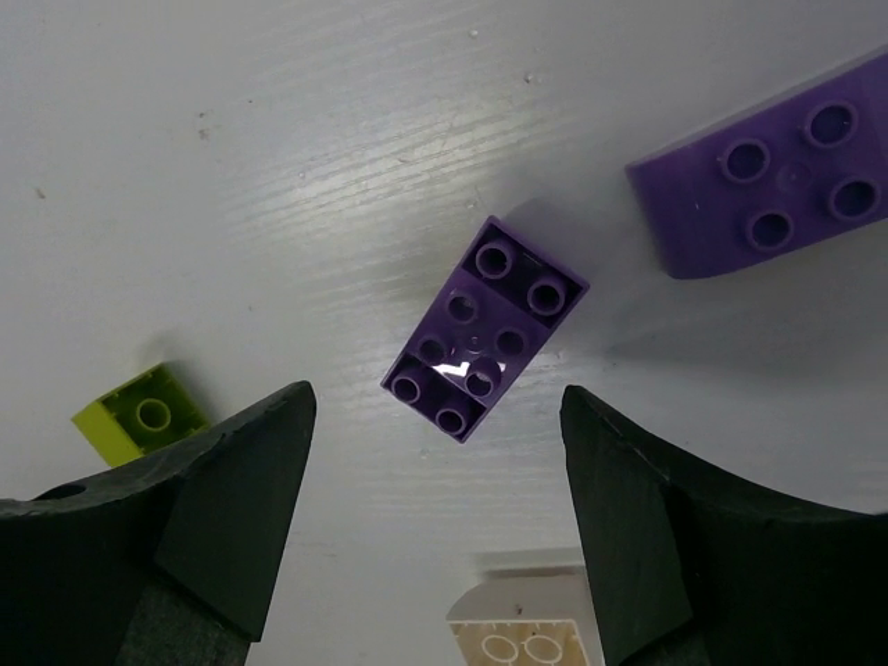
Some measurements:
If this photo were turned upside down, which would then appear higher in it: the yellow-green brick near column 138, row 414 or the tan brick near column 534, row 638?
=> the tan brick
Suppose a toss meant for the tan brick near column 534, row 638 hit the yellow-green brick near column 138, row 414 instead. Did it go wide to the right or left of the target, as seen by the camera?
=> left
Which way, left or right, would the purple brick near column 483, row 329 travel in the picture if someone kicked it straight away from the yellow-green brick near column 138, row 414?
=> right
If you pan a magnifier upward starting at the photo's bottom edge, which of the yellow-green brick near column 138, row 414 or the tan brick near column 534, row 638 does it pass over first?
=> the tan brick
